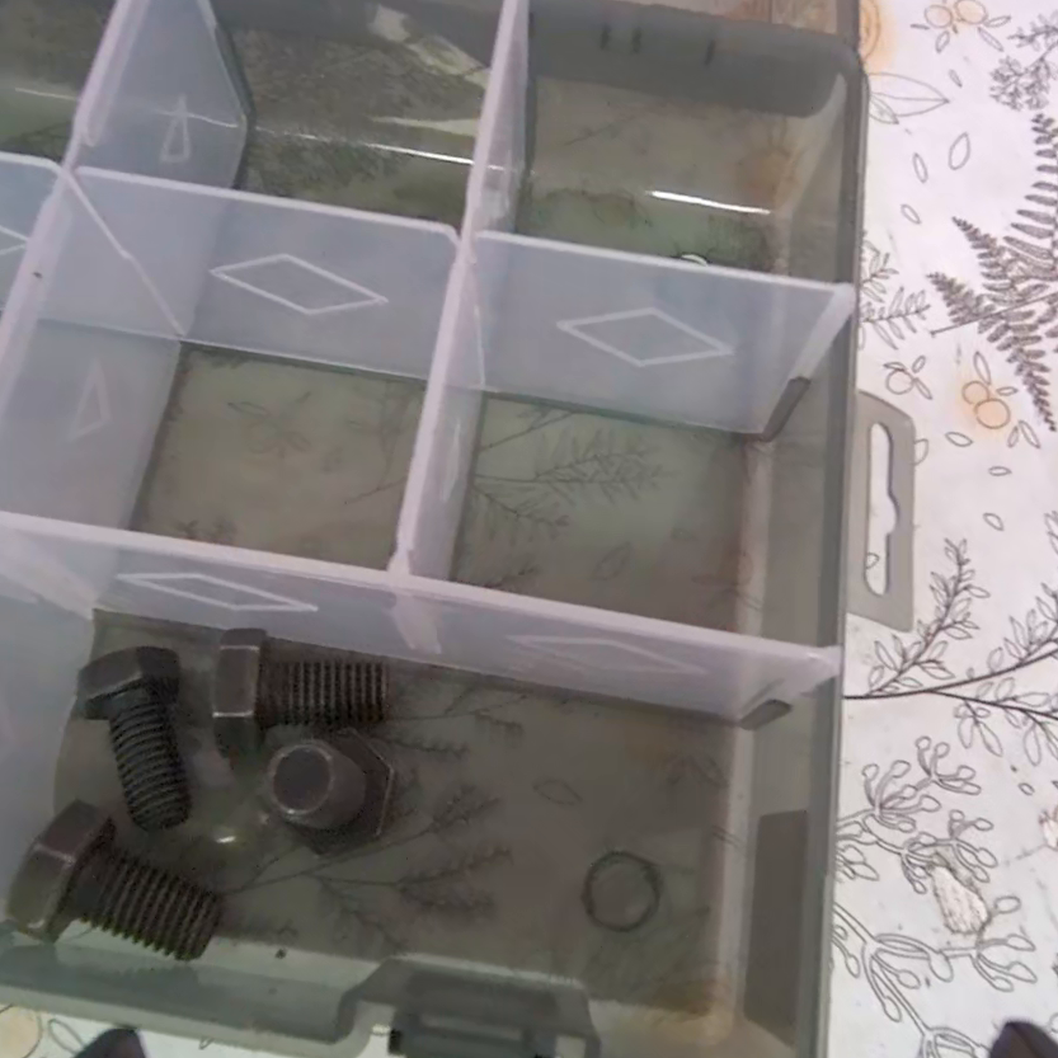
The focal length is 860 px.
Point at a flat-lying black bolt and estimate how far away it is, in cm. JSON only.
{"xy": [80, 879], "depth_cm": 15.7}
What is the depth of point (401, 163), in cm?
23.0
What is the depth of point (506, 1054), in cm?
12.9
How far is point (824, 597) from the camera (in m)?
0.153
